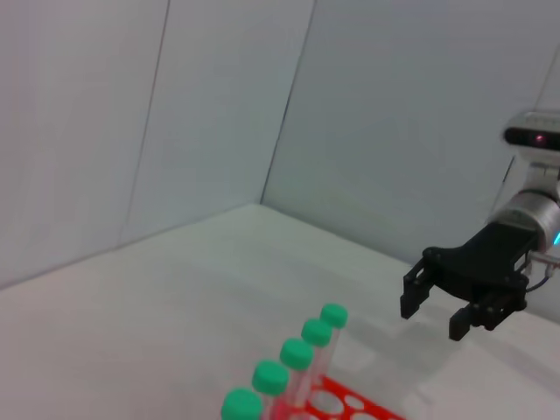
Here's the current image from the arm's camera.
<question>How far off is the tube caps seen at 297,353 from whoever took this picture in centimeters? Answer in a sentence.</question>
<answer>Looking through the camera, the tube caps seen at 297,353 are about 33.3 centimeters away.</answer>
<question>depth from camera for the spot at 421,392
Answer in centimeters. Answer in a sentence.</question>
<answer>From where the picture was taken, the spot at 421,392 is about 54.6 centimeters away.</answer>
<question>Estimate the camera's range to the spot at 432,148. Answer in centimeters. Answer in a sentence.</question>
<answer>From where the picture was taken, the spot at 432,148 is about 87.0 centimeters away.</answer>
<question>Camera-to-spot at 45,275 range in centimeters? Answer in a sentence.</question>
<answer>In this image, the depth of the spot at 45,275 is roughly 55.6 centimeters.</answer>
